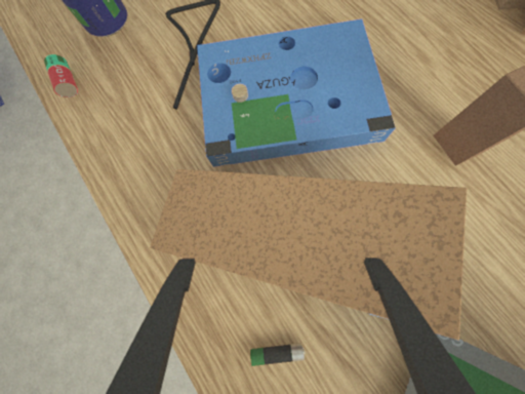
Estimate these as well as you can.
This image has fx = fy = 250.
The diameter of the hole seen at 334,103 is 15 millimetres.
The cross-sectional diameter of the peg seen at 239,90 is 18 millimetres.
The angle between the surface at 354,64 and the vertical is 90 degrees.
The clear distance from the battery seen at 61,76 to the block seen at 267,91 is 168 millimetres.
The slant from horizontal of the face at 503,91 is 90 degrees.
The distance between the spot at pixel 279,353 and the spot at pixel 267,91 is 271 millimetres.
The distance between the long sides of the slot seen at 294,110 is 23 millimetres.
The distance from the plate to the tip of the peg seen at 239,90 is 9 millimetres.
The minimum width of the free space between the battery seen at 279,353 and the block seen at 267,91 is 196 millimetres.
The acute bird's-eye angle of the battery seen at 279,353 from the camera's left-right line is 7 degrees.
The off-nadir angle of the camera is 15 degrees.
